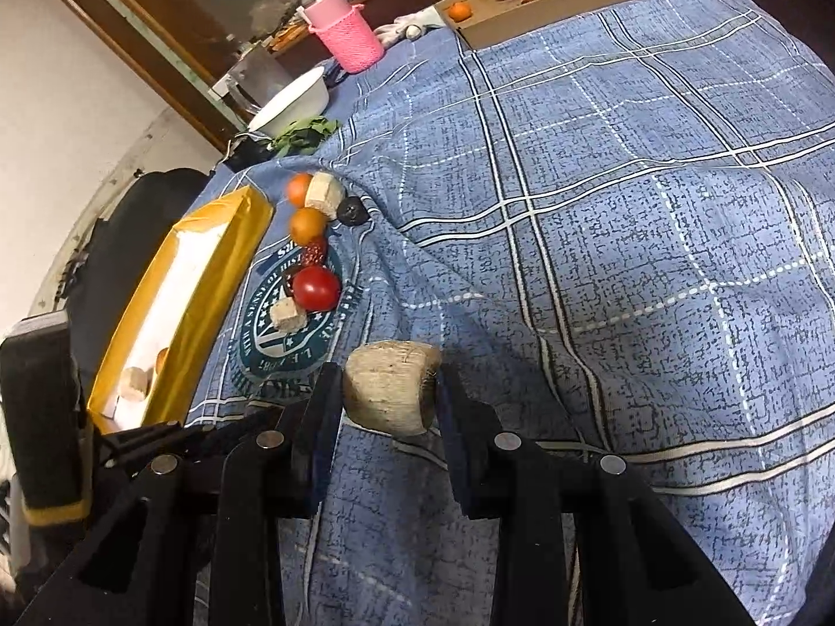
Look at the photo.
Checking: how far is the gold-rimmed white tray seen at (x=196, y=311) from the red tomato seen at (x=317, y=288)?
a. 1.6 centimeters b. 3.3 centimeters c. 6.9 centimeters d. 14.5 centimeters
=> d
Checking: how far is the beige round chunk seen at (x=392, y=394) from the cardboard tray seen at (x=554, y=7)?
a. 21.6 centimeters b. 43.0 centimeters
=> b
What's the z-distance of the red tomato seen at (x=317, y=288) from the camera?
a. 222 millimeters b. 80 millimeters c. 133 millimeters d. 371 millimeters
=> a
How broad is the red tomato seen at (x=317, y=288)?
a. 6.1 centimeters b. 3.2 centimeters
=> b
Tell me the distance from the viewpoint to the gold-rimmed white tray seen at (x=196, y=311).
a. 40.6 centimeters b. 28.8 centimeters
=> b
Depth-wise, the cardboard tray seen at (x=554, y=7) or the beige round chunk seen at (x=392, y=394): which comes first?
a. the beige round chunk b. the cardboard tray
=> a
